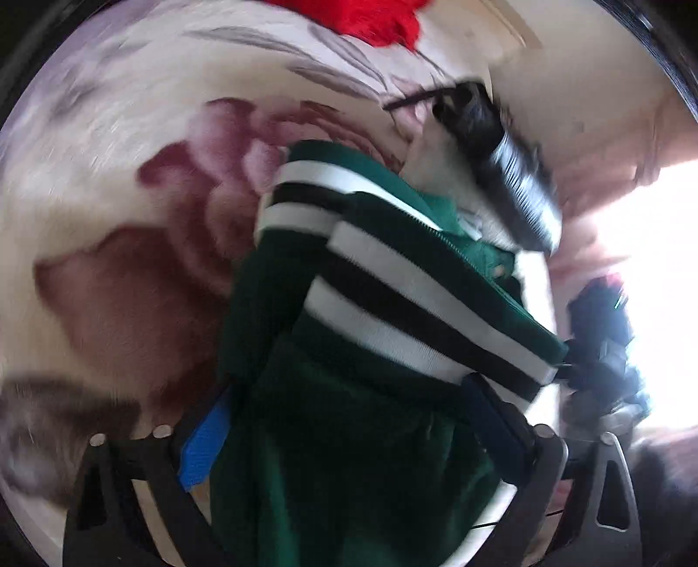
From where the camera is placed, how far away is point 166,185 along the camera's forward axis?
162 millimetres

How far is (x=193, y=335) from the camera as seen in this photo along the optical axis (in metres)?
0.157

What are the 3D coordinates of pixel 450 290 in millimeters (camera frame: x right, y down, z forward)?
(40, -2, 102)

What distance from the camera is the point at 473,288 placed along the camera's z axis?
0.103 meters

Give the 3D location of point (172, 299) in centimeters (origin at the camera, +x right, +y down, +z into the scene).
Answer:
(-12.1, 0.3, 15.2)

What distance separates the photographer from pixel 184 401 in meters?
0.141

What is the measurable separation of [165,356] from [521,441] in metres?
0.191

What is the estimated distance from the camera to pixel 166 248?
156 mm

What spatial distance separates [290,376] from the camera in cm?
10.4

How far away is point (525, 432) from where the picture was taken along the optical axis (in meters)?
0.065

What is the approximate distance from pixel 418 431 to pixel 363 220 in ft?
0.306

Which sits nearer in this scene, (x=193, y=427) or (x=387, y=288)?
(x=193, y=427)

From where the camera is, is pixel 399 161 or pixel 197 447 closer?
pixel 197 447

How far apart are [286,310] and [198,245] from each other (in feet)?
0.358

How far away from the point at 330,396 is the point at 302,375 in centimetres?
1.5

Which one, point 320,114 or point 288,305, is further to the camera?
point 320,114

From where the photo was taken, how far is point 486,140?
216mm

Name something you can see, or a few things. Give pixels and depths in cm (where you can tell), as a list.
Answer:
- dark green jacket (349, 435)
- red garment (370, 18)
- floral bedspread (131, 284): 13.6 cm
